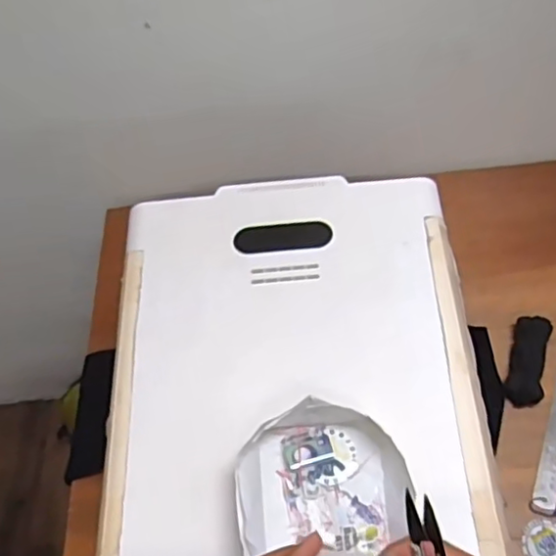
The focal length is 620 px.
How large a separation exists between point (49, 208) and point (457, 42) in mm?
1243

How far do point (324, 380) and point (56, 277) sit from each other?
4.499 feet

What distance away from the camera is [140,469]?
64.3 centimetres

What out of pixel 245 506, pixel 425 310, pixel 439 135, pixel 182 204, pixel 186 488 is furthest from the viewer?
pixel 439 135

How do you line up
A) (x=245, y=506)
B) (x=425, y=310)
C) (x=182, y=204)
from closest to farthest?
(x=245, y=506) < (x=425, y=310) < (x=182, y=204)

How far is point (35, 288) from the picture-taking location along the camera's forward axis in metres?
1.859

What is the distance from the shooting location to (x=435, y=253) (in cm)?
74.8

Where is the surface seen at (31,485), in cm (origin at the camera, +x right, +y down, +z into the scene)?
(-66.8, 56.3, 168.7)

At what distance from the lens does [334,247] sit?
77.4 cm

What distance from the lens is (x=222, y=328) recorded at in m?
0.724

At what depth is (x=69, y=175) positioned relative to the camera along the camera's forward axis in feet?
6.223

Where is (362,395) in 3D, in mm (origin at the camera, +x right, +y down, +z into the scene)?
(92, 129, 667)

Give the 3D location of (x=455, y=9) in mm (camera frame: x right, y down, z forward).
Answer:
(304, -456, 1099)

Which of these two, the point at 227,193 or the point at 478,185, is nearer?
the point at 227,193

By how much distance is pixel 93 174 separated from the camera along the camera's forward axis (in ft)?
6.222

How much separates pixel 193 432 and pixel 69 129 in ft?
4.762

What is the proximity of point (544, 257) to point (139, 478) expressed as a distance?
658mm

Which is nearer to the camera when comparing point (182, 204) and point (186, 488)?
point (186, 488)

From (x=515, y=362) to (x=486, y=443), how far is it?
23.9cm

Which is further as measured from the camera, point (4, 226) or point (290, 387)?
point (4, 226)

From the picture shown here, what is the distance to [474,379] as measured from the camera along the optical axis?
667mm

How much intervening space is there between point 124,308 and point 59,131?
1.279 meters

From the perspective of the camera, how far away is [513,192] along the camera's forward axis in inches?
39.03
